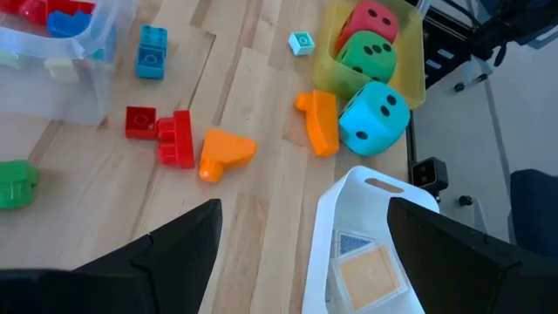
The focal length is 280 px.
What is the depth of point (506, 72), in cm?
253.0
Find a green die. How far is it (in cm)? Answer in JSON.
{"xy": [367, 55], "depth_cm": 42.2}
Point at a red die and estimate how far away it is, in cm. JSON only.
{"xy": [370, 17], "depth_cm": 46.1}
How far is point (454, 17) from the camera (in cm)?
72.3
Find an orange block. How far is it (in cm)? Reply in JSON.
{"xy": [229, 149], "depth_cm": 33.7}
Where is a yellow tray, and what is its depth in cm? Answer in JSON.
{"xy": [337, 79], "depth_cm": 44.1}
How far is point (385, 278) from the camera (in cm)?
33.5
